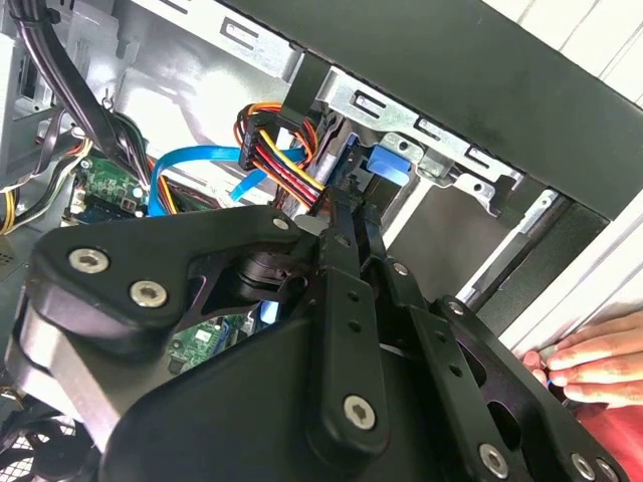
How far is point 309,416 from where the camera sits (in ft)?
0.217

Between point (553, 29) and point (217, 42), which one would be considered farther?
point (553, 29)

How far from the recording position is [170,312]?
0.071 metres

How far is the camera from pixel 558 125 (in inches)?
5.31

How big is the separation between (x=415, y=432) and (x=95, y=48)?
25.6cm

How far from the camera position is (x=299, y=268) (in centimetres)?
11.6

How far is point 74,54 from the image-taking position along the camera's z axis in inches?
8.93

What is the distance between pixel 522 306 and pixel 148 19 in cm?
29.2

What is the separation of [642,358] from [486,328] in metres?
0.341

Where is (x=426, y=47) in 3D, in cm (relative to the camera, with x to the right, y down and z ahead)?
(3.3, -5.9, 12.3)

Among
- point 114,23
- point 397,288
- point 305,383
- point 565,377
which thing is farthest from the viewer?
point 565,377

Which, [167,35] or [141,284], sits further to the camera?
[167,35]

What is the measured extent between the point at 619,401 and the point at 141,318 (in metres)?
0.445

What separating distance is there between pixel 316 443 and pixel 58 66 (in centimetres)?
18.6

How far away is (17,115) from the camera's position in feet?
0.696

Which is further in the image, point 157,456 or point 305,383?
point 305,383

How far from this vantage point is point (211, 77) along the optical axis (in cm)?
29.1

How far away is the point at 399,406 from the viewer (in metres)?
0.081

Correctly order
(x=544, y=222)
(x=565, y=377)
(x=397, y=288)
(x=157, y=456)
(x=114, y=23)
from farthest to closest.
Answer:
(x=565, y=377)
(x=114, y=23)
(x=544, y=222)
(x=397, y=288)
(x=157, y=456)

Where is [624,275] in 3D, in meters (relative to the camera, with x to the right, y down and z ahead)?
(0.291, 0.036, 0.376)

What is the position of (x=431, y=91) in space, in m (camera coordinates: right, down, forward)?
(0.036, -0.048, 0.130)

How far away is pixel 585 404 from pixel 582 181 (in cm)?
34.4

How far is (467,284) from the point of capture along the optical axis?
0.175 metres
